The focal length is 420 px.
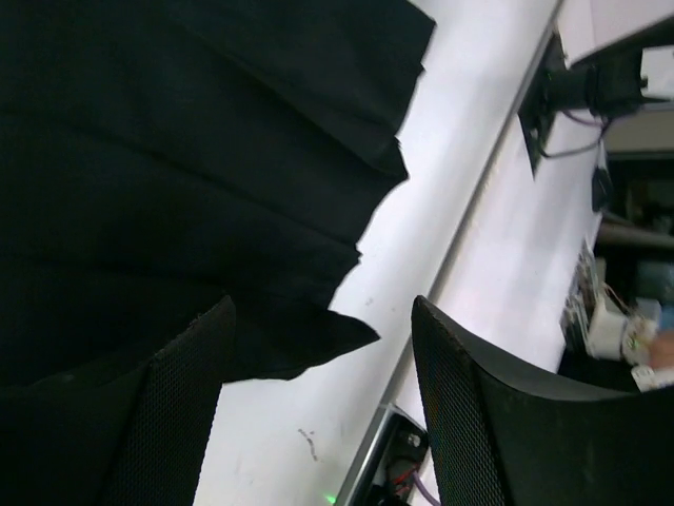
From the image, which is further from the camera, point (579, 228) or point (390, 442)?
point (579, 228)

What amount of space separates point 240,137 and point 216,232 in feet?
0.143

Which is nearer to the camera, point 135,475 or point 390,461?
point 135,475

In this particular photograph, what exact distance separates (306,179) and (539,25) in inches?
22.00

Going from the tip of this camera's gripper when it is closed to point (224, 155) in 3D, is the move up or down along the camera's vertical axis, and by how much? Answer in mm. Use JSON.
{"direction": "up", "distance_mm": 60}

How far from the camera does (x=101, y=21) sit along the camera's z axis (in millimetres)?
136

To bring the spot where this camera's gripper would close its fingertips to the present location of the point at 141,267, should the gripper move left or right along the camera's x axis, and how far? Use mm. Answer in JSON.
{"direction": "left", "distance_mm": 71}

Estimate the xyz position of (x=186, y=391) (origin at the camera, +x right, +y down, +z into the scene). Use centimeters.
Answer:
(-3.7, 3.3, 10.2)

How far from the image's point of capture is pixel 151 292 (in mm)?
167

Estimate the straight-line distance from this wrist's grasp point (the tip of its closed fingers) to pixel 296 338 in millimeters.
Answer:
96

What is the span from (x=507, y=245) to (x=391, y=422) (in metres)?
0.311

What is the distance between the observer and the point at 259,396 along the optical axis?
0.280 metres

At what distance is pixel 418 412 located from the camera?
1.427 feet

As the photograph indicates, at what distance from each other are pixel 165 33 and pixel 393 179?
0.488 ft

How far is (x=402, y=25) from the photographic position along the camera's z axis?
0.769 ft

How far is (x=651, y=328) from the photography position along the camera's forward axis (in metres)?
0.992

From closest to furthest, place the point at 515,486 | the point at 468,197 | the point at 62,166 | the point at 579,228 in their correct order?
1. the point at 515,486
2. the point at 62,166
3. the point at 468,197
4. the point at 579,228

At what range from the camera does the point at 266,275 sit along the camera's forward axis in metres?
0.227

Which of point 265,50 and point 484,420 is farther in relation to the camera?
point 265,50

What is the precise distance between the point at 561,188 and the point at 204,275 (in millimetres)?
747

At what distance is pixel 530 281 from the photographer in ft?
2.225

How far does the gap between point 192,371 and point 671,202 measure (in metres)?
4.865

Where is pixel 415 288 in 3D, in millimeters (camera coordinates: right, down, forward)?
(79, 31, 417)

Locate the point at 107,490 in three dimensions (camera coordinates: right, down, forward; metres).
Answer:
(-0.041, 0.041, 0.073)

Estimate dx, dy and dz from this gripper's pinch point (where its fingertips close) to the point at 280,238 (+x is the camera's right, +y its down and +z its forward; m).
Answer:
(-0.024, -0.026, 0.072)

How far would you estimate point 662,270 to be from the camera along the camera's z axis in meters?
3.604

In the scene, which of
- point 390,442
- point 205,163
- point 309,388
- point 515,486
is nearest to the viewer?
point 515,486
